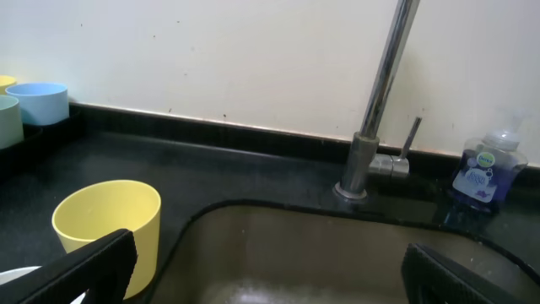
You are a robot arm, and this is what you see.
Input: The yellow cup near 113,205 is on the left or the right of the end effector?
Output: The answer is left.
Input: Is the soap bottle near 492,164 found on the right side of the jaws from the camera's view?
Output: Yes.
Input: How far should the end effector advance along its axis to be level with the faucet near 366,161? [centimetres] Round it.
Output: Estimated 21 cm.
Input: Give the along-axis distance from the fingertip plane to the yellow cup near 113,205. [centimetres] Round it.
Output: Roughly 10 cm.
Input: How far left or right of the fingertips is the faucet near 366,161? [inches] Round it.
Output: Around 4 in right.
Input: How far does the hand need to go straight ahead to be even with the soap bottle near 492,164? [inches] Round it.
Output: 9 in forward.
